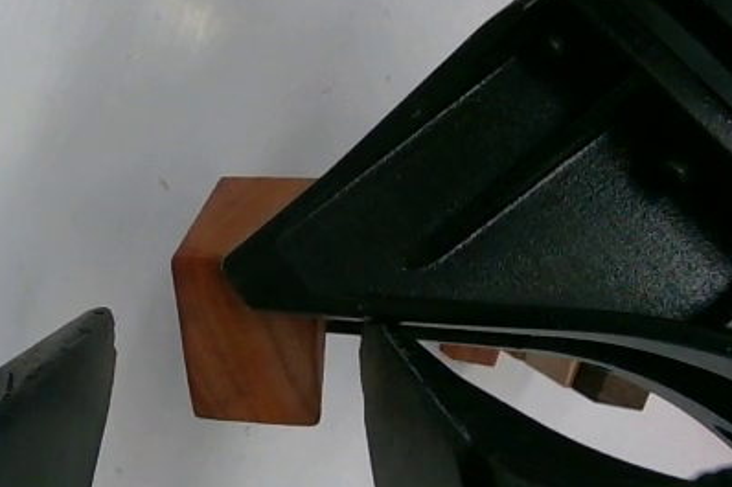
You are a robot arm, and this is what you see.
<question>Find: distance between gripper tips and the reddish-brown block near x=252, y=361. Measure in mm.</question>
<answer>11 millimeters.</answer>
